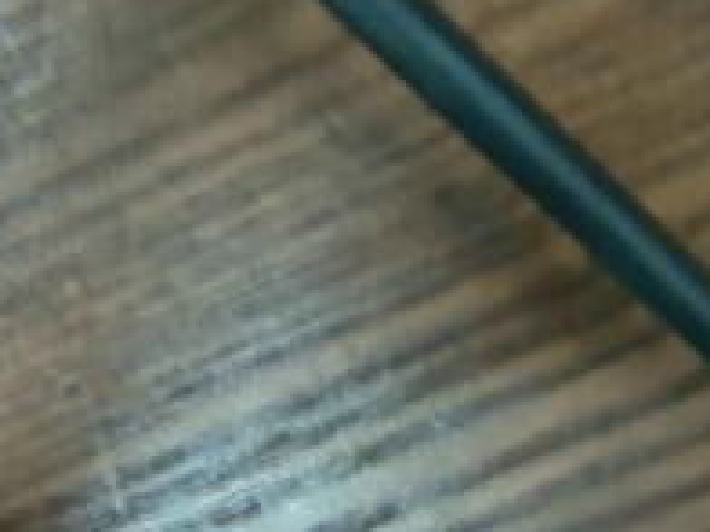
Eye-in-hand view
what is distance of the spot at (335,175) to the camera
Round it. The camera is 3 in from the spot at (335,175).
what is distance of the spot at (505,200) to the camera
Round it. The camera is 3 in from the spot at (505,200).
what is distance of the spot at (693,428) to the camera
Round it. The camera is 3 in from the spot at (693,428).
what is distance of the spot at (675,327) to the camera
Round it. The camera is 3 in from the spot at (675,327).
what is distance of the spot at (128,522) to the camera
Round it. The camera is 4 in from the spot at (128,522).
